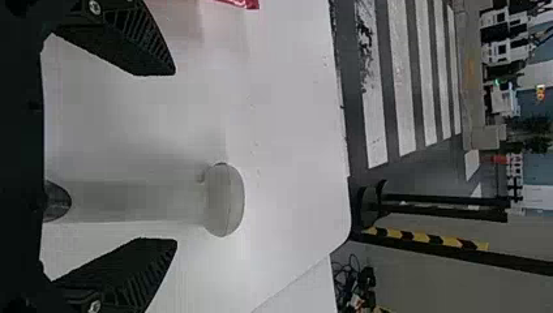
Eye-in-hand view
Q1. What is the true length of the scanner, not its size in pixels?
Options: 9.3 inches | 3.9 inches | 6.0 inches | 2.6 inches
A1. 2.6 inches

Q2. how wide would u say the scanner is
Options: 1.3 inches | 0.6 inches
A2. 1.3 inches

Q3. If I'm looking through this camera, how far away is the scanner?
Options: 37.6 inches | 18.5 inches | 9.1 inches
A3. 9.1 inches

